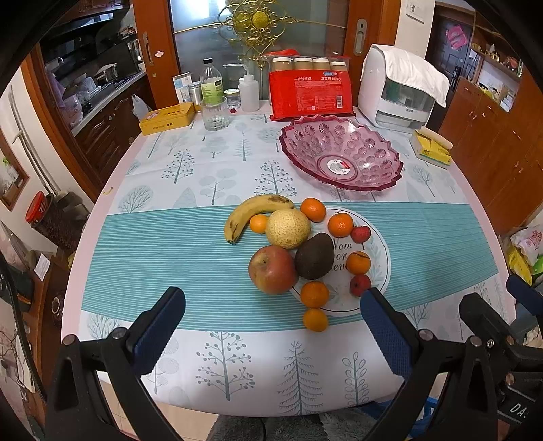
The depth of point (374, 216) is 38.2 cm.
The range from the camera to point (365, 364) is 23.9 cm.
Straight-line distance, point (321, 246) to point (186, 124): 57.1 cm.
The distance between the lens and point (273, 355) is 25.4 cm.
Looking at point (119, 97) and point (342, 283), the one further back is point (119, 97).
